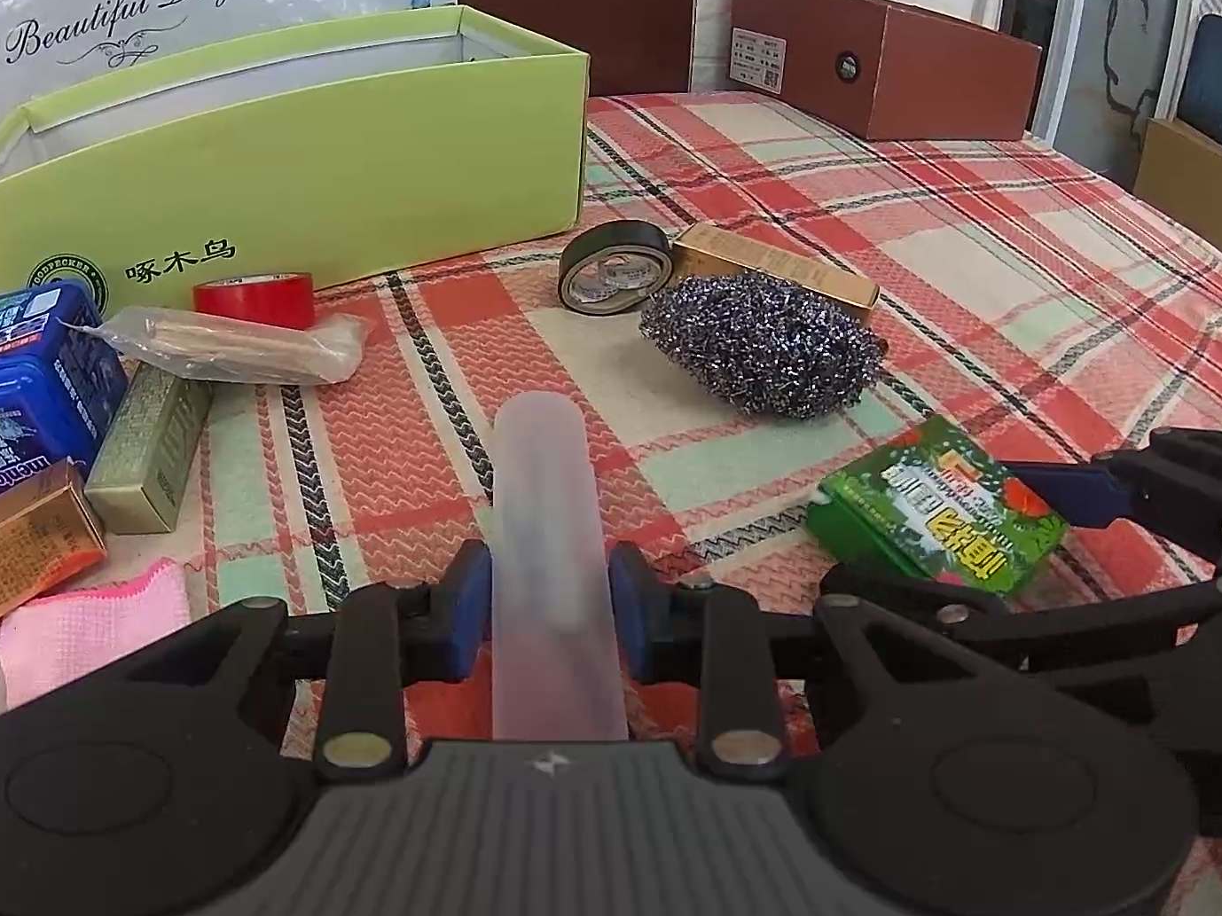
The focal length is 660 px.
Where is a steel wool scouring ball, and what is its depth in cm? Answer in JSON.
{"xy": [773, 347], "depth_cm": 19.1}
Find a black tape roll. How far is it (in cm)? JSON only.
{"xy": [615, 262], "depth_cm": 24.1}
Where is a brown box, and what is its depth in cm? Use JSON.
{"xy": [887, 71], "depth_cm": 39.6}
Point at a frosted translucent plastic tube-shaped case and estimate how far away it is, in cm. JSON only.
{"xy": [557, 687], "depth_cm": 11.7}
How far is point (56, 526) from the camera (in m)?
0.139
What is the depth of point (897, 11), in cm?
36.3
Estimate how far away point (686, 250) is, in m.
0.242
